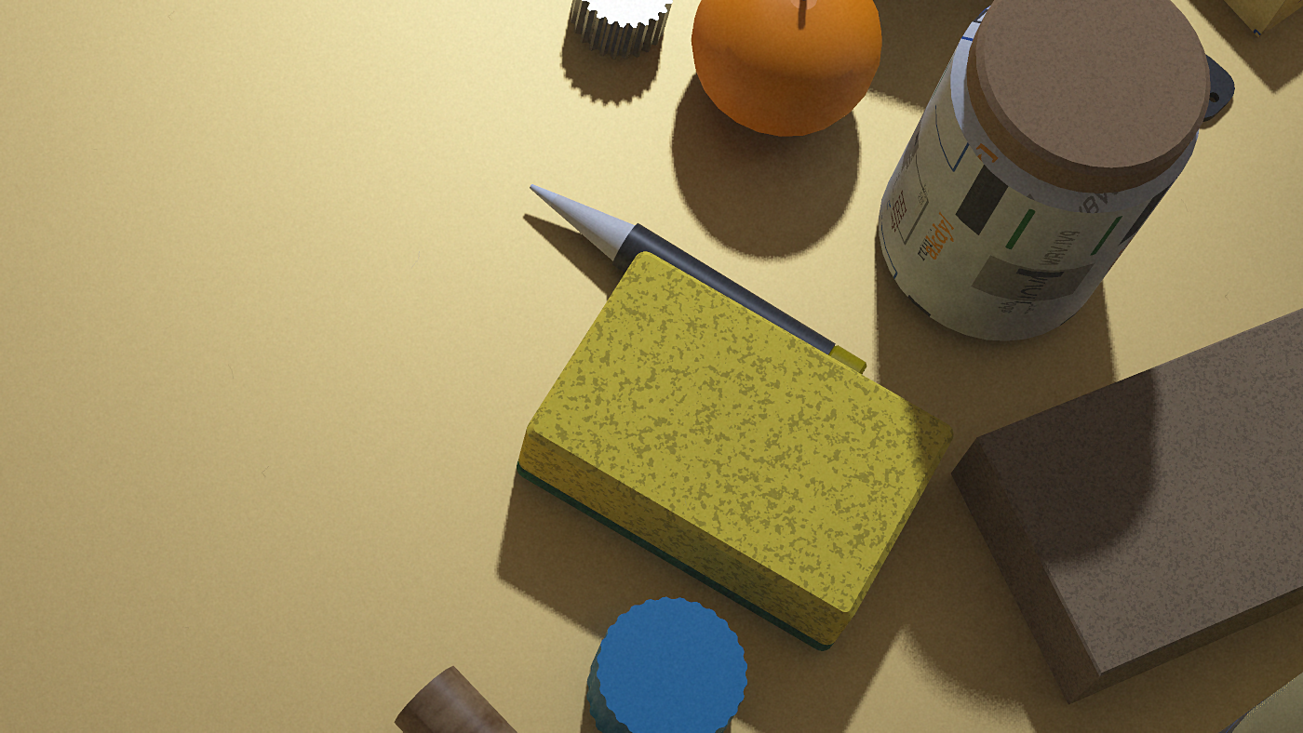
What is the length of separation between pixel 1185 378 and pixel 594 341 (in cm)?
19.0

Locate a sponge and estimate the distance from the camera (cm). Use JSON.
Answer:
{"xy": [732, 450], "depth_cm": 80.2}

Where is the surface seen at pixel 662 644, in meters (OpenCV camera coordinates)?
(0.003, 0.084, 0.787)

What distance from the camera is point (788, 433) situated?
0.807m

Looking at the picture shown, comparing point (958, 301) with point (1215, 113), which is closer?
point (958, 301)

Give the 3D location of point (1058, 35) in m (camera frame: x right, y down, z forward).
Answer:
(0.120, -0.098, 0.771)

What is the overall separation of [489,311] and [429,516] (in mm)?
73

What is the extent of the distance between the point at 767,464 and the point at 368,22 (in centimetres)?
21.2

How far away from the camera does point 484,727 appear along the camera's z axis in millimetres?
771

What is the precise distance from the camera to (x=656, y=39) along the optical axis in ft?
2.922

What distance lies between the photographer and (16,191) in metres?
0.841

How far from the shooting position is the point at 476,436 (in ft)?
2.728

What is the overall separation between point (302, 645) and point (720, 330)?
16.1 centimetres

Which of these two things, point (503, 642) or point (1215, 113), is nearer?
point (503, 642)

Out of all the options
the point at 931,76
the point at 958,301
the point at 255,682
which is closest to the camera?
the point at 255,682

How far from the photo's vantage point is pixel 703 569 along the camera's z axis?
813 millimetres

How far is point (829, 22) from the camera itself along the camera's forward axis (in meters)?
0.841

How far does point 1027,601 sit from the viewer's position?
0.827 m
